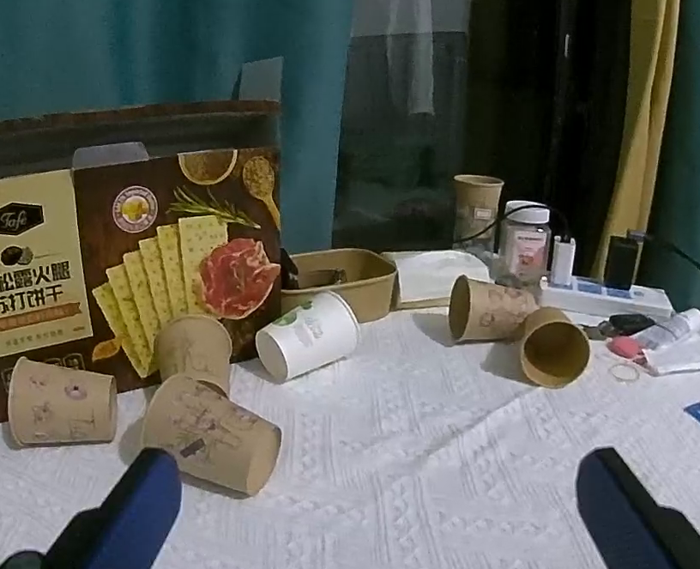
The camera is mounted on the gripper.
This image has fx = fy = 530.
Input: Can you tell me which is farther away, the spot at pixel <54, 211> or the spot at pixel <400, 173>?
Output: The spot at pixel <400, 173>
Input: depth from camera for the spot at pixel <403, 87>
I need it in m.
Output: 1.45 m
Input: Say how far the spot at pixel <403, 87> is from the spot at pixel <696, 239>. I need it in m.
Output: 0.90 m
Input: Of the spot at pixel <6, 6> and the spot at pixel <92, 531>, which lies nearer to the camera?
Output: The spot at pixel <92, 531>
Input: Depth-wise, the spot at pixel <696, 239> or the spot at pixel <195, 422>: which comes first?
Output: The spot at pixel <195, 422>
